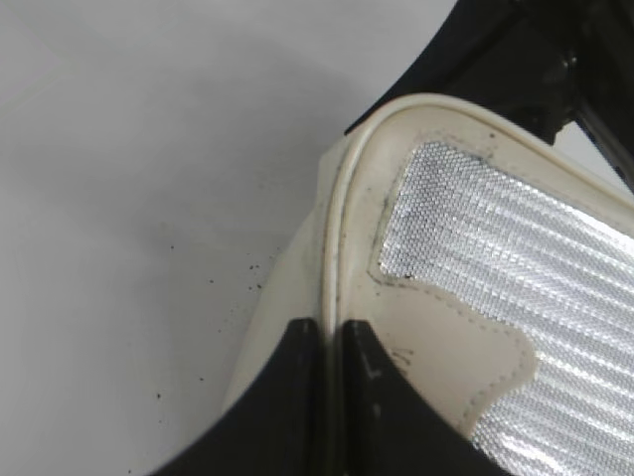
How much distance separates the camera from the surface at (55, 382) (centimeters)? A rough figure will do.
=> 23
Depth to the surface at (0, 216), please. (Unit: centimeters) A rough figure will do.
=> 25
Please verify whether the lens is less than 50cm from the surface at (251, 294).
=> Yes.
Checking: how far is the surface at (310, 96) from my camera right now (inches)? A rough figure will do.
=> 12
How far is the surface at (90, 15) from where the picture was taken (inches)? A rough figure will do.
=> 11
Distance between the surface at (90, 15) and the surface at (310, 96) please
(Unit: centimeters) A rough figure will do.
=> 14
